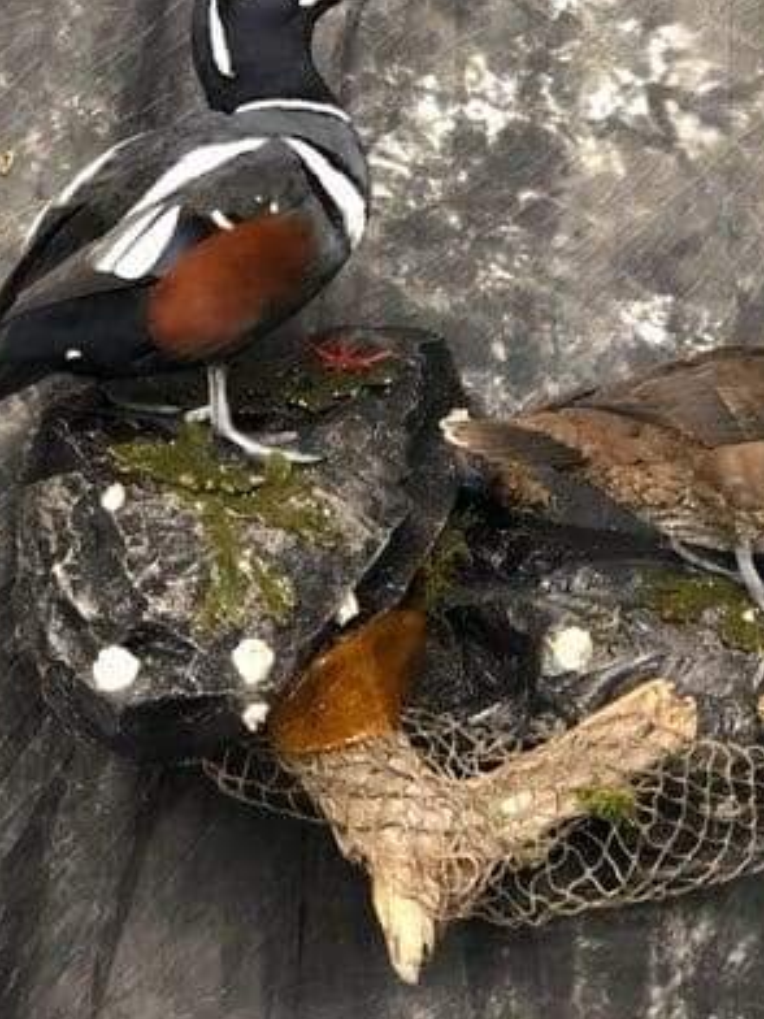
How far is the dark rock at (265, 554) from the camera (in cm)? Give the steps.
Opposite edges: (15, 521), (448, 521)
Physical size ≈ 28.7 cm
Apparent size = 448 − 15 = 433 px
Focal length ≈ 2050 px
Distance from the camera = focal length × physical size / apparent size = 2050 × 28.7 / 433 = 135.9 cm
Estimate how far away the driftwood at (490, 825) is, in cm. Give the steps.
Opposite edges: (358, 868), (690, 696)
Physical size ≈ 26.2 cm
Apparent size = √((690 − 358)² + (868 − 696)²) = 374 px
Distance from the camera = focal length × physical size / apparent size = 2050 × 26.2 / 374 = 143.6 cm
